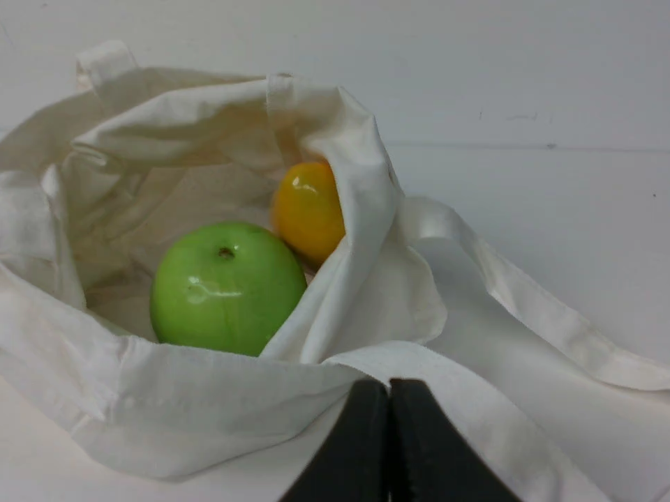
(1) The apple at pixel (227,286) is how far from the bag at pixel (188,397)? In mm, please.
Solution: about 57 mm
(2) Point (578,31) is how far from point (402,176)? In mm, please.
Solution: about 186 mm
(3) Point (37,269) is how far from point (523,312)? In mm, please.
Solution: about 255 mm
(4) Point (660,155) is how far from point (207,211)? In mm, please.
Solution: about 414 mm
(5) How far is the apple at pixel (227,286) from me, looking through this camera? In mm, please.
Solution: about 297 mm
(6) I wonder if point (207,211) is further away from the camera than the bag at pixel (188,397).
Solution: yes
